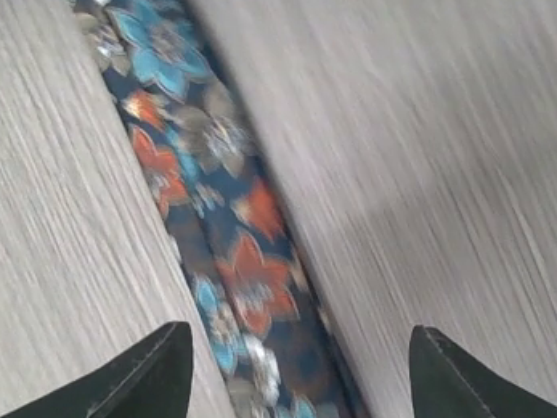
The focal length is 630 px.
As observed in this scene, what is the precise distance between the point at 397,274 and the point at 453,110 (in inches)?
2.55

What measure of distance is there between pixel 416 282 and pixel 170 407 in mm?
135

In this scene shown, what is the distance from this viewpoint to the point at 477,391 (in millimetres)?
98

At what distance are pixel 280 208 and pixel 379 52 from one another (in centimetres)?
6.9

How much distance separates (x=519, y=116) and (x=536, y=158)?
0.017m

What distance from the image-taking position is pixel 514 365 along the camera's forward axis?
23.3cm

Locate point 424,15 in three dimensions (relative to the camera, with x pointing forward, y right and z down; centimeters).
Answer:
(23.4, 5.4, -7.1)

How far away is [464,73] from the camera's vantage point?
233mm

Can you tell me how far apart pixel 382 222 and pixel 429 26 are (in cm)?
7.4

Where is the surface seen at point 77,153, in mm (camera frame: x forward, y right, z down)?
(262, -81, -22)

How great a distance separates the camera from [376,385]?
0.244 metres

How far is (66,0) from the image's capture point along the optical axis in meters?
0.259

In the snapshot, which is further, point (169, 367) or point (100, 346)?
point (100, 346)

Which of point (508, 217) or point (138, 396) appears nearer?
point (138, 396)

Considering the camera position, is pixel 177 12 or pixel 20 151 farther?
pixel 20 151

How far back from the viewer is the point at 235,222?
0.782 ft

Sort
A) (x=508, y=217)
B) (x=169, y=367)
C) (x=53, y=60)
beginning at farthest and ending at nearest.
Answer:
(x=53, y=60) → (x=508, y=217) → (x=169, y=367)

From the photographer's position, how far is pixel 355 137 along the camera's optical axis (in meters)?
0.241

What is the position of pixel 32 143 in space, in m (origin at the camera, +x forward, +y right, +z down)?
(0.265, -0.100, -0.026)

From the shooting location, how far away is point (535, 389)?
23.2 centimetres

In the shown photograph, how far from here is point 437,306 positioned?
0.781 feet

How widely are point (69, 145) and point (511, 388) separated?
0.692 ft

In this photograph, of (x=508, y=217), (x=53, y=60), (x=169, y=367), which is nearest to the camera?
(x=169, y=367)
